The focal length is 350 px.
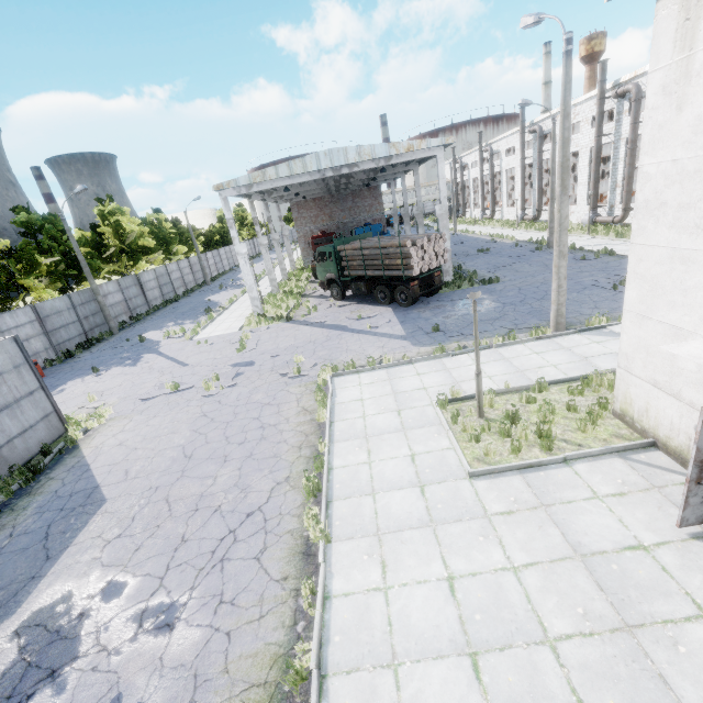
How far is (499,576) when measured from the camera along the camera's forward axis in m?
5.37

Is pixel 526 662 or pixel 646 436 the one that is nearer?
pixel 526 662

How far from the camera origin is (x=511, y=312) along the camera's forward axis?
15883 millimetres

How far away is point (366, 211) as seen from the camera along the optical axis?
134 feet

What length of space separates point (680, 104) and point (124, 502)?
13346 mm

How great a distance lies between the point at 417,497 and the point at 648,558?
359 cm

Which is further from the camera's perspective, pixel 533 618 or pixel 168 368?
pixel 168 368

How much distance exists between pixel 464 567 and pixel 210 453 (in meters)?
7.19

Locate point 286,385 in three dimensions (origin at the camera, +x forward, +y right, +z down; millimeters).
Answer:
(13109, -2438, 1249)

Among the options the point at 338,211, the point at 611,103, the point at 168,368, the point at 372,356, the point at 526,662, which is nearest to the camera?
the point at 526,662

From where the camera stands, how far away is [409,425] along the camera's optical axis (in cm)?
936

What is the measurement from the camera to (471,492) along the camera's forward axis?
6.93m

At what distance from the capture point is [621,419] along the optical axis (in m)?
8.00

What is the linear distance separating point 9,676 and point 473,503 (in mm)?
7892

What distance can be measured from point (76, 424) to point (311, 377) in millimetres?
8424

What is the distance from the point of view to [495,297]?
60.4 feet

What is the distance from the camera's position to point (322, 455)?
27.1 ft

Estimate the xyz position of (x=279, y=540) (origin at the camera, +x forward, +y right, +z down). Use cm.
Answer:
(670, -137, 361)

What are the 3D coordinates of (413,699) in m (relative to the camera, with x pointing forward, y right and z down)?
(4.23, 0.75, 4.18)

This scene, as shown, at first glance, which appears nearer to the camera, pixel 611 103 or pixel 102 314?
pixel 102 314

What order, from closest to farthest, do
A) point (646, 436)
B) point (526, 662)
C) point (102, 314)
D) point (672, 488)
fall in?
1. point (526, 662)
2. point (672, 488)
3. point (646, 436)
4. point (102, 314)

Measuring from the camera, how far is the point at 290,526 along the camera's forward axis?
274 inches

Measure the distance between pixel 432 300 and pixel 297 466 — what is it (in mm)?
14062
